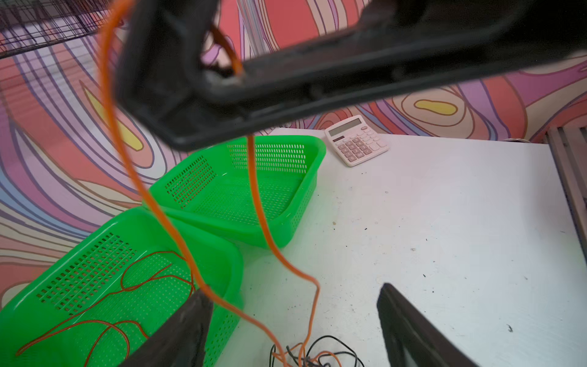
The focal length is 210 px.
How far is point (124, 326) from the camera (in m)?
0.351
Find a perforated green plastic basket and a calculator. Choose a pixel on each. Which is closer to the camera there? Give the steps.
Perforated green plastic basket: pixel (84, 276), depth ≈ 39.4 cm
Calculator: pixel (353, 139), depth ≈ 54.9 cm
Depths: 39.4 < 54.9
Closer to the camera: perforated green plastic basket
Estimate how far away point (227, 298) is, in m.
0.244
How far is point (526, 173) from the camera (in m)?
0.372
